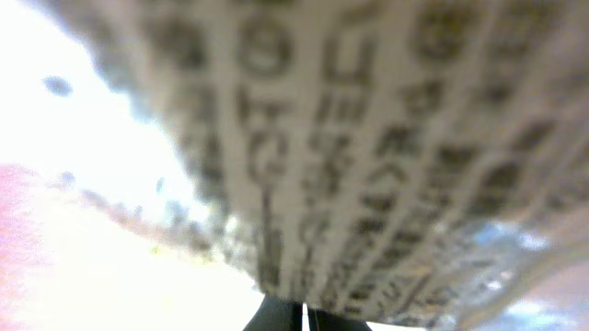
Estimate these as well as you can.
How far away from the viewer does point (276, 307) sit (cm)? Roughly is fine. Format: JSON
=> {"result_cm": 6}
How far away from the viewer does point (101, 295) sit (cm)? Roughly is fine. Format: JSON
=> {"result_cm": 12}
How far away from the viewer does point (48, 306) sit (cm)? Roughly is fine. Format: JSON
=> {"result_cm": 12}
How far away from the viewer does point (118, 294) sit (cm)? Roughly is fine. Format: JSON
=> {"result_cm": 12}
